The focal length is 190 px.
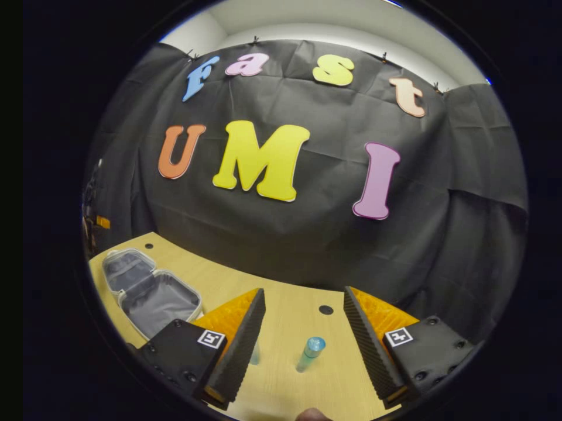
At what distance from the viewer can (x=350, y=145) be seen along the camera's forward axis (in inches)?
26.89

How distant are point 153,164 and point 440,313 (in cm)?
174.0

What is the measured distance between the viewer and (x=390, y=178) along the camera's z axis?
2.201ft

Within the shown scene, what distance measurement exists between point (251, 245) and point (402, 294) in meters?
0.790

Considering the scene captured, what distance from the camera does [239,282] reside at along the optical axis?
70.5 centimetres

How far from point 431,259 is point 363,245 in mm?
404

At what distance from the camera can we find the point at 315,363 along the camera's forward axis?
33.6 cm

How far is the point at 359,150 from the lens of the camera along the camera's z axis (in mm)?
681

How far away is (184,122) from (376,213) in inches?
40.67

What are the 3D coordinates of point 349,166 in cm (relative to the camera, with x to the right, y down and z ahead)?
(25.9, -19.6, 69.1)

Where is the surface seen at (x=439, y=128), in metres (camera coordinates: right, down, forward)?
(0.745, -0.491, 0.614)

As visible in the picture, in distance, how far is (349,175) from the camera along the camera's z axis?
0.694 metres

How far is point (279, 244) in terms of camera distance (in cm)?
77.7

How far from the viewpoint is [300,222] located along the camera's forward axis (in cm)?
74.4

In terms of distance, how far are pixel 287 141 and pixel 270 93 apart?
28.5 cm

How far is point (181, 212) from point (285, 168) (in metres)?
0.548

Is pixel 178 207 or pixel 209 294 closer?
pixel 209 294

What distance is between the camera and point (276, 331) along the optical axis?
18.18 inches

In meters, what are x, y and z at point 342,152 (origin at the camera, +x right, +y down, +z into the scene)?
(0.232, -0.259, 0.691)
